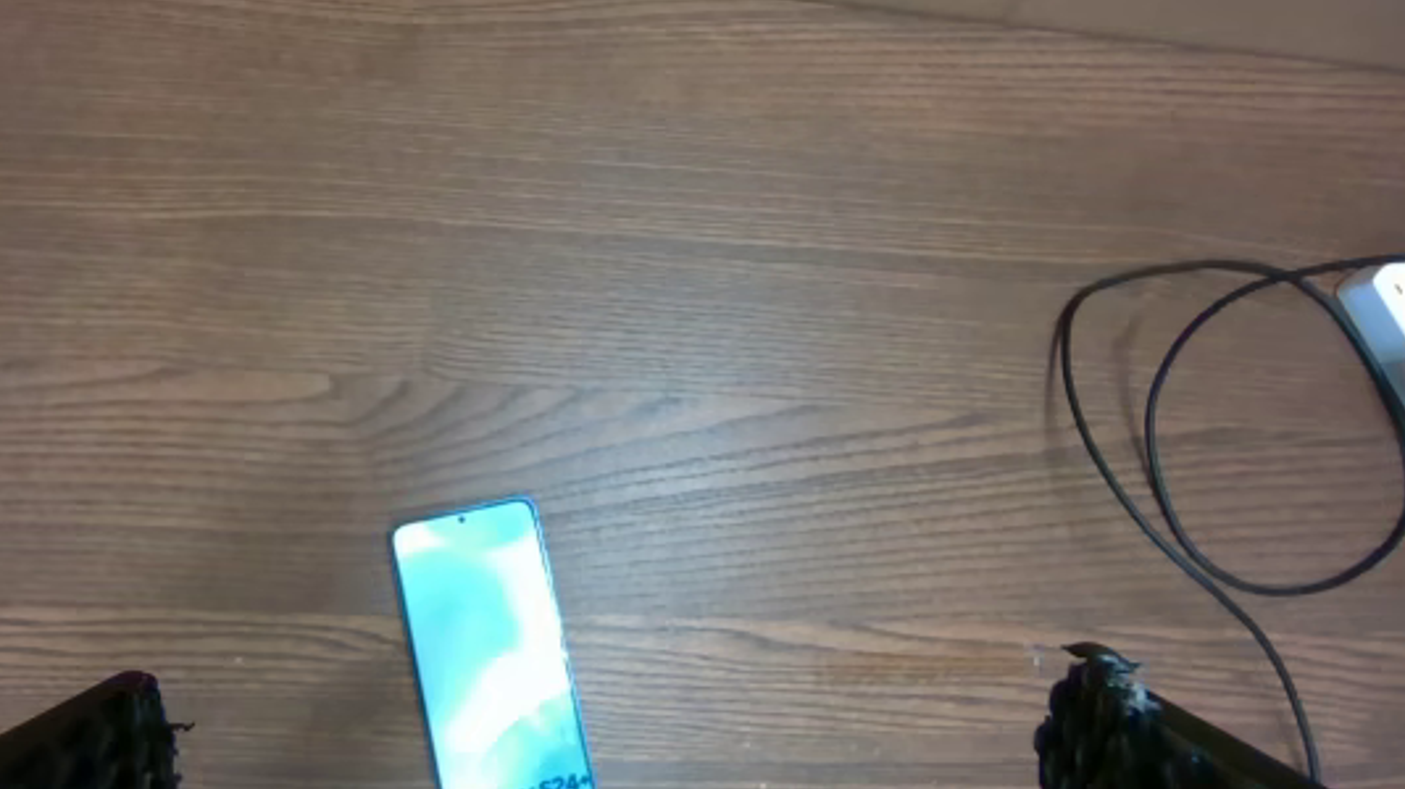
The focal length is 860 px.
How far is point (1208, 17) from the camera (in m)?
0.536
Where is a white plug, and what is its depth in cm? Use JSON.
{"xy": [1380, 295], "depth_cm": 51.6}
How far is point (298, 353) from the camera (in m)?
0.450
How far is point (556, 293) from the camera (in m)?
0.475
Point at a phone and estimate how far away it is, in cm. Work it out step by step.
Position in the image: (472, 574)
Endpoints: (420, 683), (567, 652)
Apparent size = sqrt((567 - 420)^2 + (683 - 652)^2) = 150 px
Physical size ≈ 7.4 cm
Depth = focal length * physical size / apparent size = 860 * 7.4 / 150 = 42.4 cm
